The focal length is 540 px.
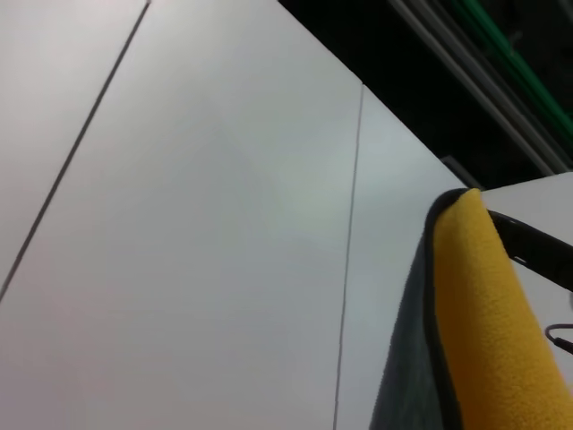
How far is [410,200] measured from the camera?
3.085ft

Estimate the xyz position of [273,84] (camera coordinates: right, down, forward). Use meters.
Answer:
(-0.011, -0.189, 0.770)

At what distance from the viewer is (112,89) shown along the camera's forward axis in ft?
1.875

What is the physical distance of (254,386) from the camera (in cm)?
56.8

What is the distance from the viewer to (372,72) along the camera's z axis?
90.37 inches

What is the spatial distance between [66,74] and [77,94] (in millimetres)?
21

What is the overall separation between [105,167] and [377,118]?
55.7 cm

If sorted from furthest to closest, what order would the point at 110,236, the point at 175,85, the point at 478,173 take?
1. the point at 478,173
2. the point at 175,85
3. the point at 110,236

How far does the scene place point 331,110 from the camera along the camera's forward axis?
857 millimetres

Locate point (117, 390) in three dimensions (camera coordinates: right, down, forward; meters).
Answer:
(-0.139, 0.146, 0.467)

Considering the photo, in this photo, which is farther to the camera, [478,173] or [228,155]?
[478,173]

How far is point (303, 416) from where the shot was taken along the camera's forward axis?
60.1 centimetres

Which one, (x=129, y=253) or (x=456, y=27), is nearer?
(x=129, y=253)

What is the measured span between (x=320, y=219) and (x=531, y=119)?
6.130 feet

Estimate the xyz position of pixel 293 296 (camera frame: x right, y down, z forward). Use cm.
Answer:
(1.4, 9.3, 65.2)

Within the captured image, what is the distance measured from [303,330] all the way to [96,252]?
0.264 meters

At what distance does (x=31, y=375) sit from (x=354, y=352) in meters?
0.398

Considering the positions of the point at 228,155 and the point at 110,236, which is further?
the point at 228,155

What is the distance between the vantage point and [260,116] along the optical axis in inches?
28.58

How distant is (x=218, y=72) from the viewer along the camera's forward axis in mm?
695

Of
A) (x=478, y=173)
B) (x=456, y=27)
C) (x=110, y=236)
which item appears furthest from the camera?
(x=478, y=173)

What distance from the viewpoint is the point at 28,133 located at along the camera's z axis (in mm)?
491

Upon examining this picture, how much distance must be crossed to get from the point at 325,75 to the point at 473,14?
1.381 m
